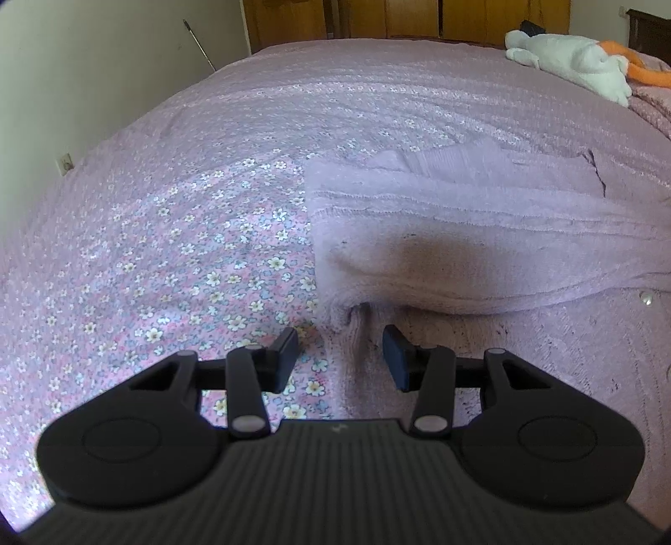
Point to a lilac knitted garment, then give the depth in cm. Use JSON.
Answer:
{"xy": [461, 234], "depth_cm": 19.7}

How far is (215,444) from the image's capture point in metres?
0.05

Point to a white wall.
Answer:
(83, 83)

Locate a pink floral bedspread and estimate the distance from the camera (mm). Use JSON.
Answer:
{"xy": [188, 260], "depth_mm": 218}

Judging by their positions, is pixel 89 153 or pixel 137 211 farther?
pixel 89 153

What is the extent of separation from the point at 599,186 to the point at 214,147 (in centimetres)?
46.7

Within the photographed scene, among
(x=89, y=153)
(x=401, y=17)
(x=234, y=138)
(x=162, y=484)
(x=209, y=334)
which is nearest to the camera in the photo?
(x=162, y=484)

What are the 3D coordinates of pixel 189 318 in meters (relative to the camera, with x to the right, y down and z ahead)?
(-0.096, 0.039, 0.181)

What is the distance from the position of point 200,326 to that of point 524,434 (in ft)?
0.59

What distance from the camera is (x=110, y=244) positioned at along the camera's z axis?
24.2cm

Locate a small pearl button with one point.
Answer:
[647,298]

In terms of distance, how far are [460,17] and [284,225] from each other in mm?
2621

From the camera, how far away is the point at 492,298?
0.17 metres

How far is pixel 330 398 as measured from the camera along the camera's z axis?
0.466 ft

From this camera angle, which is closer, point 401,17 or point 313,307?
point 313,307

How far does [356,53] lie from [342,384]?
903 mm

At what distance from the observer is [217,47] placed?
211.3 centimetres

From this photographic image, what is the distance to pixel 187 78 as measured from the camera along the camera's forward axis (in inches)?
72.27

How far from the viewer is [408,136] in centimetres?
33.5

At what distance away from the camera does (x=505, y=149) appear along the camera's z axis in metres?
0.31

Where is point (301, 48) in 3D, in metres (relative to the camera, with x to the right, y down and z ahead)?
(-0.142, -0.766, 0.948)
